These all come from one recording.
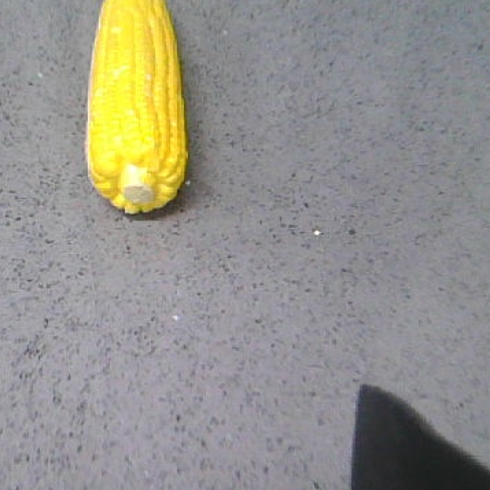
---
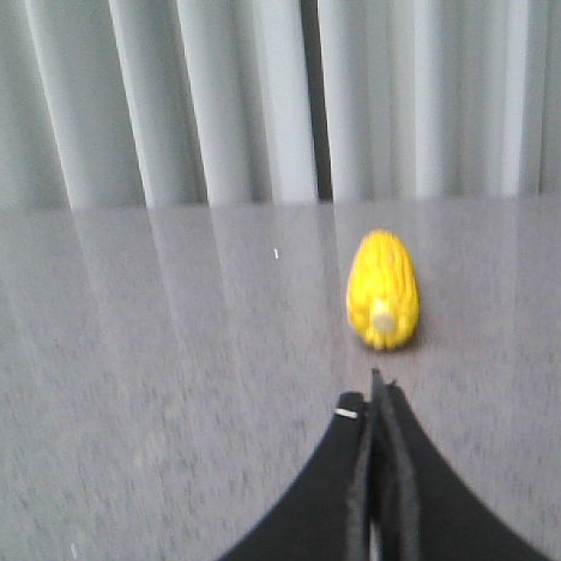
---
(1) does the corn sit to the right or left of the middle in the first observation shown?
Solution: Left
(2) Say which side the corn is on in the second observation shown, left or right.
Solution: Right
